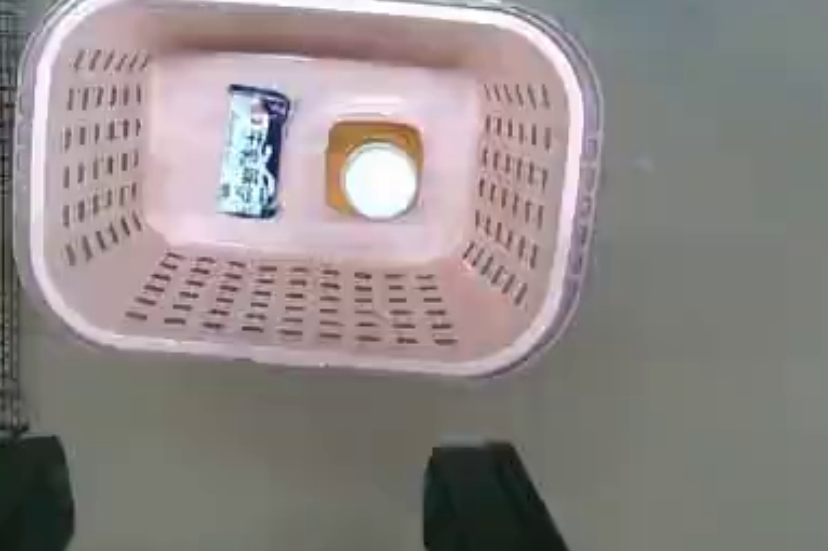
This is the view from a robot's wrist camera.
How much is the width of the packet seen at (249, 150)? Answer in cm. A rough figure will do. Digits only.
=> 4
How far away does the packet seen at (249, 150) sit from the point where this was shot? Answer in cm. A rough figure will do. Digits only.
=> 58
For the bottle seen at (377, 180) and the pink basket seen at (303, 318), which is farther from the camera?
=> pink basket
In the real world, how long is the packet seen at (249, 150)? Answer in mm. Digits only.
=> 91
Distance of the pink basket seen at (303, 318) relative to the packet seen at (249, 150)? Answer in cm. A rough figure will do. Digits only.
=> 13
